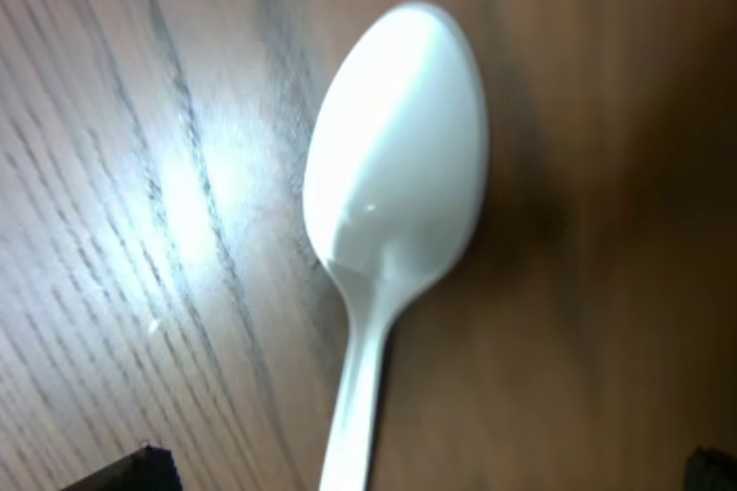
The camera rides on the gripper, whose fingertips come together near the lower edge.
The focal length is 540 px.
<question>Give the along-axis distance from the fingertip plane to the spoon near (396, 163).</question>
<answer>4.5 cm</answer>
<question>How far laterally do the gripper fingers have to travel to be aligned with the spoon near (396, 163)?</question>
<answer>Left: 0.5 cm</answer>
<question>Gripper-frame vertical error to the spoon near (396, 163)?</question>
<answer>Up: 4.5 cm</answer>
